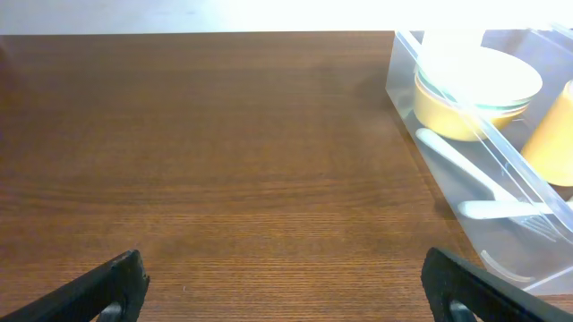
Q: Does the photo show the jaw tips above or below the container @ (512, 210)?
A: Below.
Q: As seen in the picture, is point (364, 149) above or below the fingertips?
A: Above.
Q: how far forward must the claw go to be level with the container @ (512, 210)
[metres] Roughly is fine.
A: 0.09 m.
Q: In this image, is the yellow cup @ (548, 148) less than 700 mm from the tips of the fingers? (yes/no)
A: Yes.
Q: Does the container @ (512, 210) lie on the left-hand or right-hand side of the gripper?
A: Right.
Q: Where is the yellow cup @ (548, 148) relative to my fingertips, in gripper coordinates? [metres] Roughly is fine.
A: 0.25 m to the right, then 0.04 m down, then 0.18 m forward.
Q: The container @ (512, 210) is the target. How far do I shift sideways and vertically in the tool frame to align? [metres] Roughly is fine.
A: 0.15 m to the right, then 0.04 m down.
